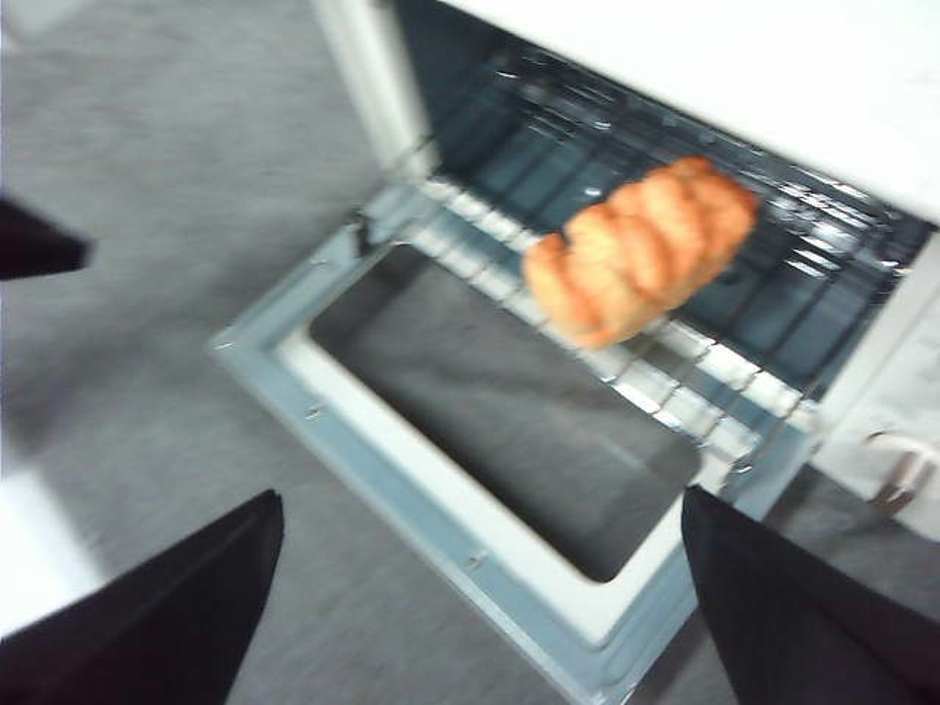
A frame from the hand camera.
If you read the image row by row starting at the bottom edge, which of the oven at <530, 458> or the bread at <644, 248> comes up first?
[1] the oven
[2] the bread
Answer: 1
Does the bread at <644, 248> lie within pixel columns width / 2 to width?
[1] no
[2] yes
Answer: 2
